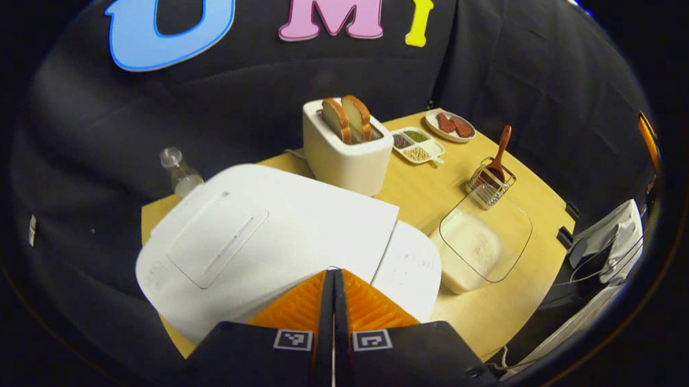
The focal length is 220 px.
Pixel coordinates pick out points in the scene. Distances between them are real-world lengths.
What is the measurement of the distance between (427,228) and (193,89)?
1.992 ft

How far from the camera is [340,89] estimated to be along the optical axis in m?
0.581

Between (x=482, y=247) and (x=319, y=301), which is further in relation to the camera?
(x=482, y=247)

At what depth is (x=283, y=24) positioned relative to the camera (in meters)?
0.335

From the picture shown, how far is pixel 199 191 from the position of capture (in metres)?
0.217

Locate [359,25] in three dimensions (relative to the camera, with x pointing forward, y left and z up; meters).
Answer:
(0.432, -0.052, 0.526)

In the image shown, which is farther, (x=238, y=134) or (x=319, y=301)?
(x=238, y=134)

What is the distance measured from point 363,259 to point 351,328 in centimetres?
9.0

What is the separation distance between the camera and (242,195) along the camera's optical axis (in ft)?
0.703

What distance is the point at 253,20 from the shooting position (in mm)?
288

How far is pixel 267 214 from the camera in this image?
0.197m

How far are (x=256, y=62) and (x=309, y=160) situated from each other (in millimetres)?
300

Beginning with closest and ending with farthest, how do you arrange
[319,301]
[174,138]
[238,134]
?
[319,301] → [174,138] → [238,134]

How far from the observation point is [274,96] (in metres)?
0.476

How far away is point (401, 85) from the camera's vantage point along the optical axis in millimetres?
725

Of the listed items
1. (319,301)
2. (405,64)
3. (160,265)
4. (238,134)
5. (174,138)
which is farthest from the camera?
(405,64)

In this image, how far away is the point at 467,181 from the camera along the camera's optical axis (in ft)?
1.799

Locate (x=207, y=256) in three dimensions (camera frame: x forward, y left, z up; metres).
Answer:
(0.158, 0.119, -0.066)

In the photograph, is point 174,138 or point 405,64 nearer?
point 174,138

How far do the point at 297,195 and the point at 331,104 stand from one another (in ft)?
0.745

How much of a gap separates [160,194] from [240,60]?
17.58 inches

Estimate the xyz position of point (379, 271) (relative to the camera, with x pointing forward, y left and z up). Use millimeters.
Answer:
(160, -28, -70)

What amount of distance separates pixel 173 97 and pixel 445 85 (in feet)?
3.519
